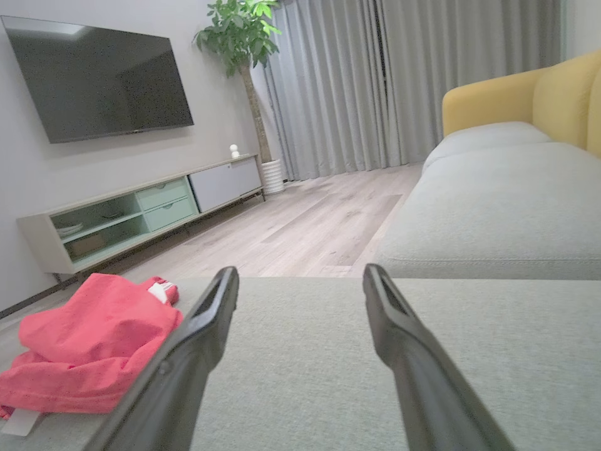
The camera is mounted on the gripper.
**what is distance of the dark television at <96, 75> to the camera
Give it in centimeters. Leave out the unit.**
212.0

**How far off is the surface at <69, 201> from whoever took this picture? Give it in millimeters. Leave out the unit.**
1986

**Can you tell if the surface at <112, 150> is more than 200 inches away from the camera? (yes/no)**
No.

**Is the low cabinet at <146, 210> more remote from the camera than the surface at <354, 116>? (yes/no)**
No.

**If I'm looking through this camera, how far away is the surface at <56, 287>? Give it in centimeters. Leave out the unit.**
187.1

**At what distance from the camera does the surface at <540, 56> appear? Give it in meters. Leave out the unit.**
2.763

